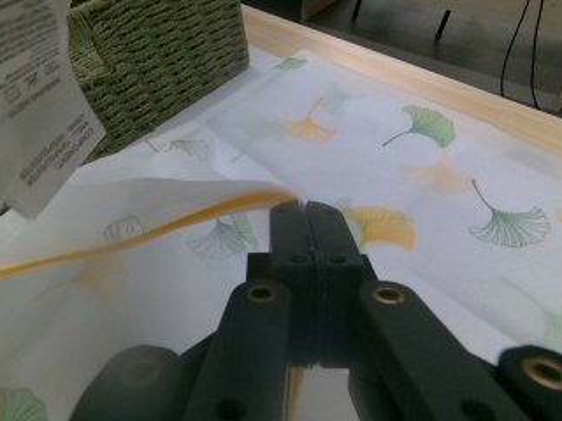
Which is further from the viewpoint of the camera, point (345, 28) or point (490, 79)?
point (345, 28)

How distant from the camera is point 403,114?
346 millimetres

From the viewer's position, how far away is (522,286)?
23.5 centimetres

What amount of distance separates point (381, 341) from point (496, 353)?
191 mm

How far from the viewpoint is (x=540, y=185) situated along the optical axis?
28.4cm

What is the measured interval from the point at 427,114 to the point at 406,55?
1.453 metres

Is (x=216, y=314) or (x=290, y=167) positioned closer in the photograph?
(x=216, y=314)

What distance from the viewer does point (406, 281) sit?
9.62 inches

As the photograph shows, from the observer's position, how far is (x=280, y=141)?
0.339 meters

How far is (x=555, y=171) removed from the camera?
29.2cm

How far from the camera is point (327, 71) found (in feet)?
1.305

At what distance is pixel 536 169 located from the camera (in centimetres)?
29.4

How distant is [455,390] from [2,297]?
306 millimetres

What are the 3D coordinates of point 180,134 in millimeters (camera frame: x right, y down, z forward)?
(-96, -73, 360)

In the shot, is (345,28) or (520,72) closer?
(520,72)

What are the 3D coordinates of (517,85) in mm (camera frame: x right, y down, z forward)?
(845, -450, 1381)

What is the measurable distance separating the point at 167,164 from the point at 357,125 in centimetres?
17.2

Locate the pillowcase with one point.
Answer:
(443,176)
